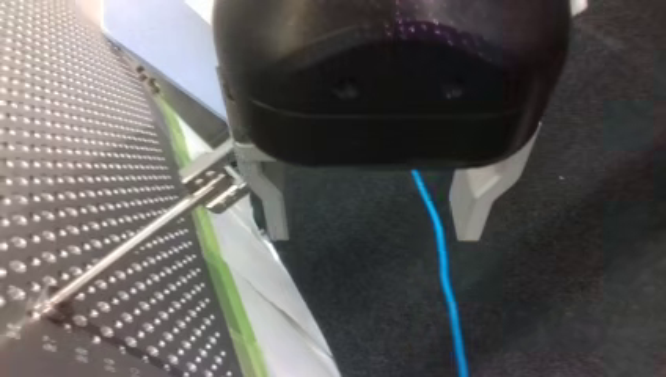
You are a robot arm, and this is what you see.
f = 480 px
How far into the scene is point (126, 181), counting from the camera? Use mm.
It's roughly 466 millimetres from the lens.

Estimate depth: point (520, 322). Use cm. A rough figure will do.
Around 69 centimetres.

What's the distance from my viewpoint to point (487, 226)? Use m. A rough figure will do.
Around 0.82 metres.

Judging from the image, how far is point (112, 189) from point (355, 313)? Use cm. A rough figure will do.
Around 50 centimetres, point to point.

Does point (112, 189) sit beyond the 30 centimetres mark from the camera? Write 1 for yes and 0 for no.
1

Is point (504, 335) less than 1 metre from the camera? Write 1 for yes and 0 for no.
1

